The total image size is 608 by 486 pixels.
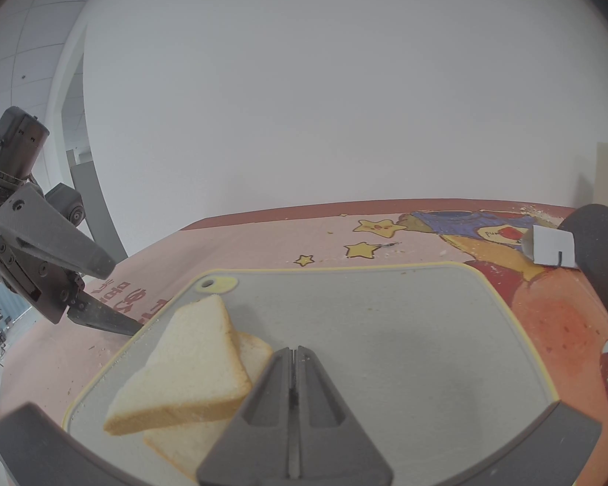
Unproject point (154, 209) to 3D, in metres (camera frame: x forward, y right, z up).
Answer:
(0.607, -0.577, 0.139)

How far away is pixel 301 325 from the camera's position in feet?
0.359

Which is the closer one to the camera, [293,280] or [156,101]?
[293,280]

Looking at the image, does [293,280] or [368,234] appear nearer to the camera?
[293,280]

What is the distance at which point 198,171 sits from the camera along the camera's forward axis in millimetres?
472

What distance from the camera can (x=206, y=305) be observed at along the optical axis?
0.102 m

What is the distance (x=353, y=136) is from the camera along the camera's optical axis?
329 mm

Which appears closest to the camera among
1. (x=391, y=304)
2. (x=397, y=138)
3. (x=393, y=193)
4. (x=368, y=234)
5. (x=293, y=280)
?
(x=391, y=304)

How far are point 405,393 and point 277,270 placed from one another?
0.135 m

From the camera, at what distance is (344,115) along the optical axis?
0.317 metres

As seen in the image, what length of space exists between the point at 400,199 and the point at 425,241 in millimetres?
177

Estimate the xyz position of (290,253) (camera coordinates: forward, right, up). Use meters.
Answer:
(0.204, -0.015, -0.011)

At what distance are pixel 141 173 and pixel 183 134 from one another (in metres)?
0.301

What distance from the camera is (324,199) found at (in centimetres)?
40.1

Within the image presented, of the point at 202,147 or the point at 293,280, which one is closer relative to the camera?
the point at 293,280

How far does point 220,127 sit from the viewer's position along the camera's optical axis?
1.307 ft

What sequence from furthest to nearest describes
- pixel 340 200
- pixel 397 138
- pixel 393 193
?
1. pixel 340 200
2. pixel 393 193
3. pixel 397 138

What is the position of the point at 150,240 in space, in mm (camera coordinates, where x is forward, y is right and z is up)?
(709, -692, 22)

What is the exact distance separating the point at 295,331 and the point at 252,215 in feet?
1.077

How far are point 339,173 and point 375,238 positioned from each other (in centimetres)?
21.1

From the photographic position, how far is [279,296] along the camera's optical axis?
0.138m

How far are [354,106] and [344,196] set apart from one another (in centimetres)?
17.6

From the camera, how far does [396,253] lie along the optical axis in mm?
170
